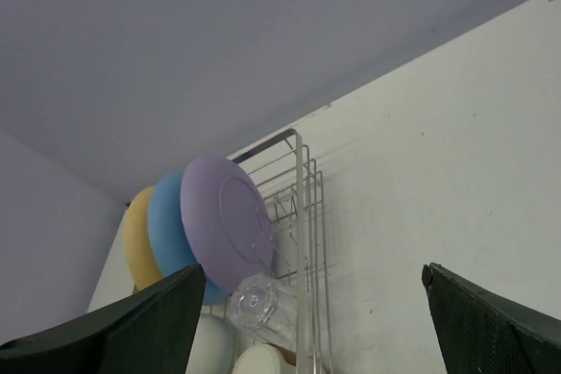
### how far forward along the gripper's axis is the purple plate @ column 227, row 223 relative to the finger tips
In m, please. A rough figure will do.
Roughly 0.21 m ahead of the tips.

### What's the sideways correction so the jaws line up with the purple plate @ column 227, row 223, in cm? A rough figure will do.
It comes to 11 cm left.

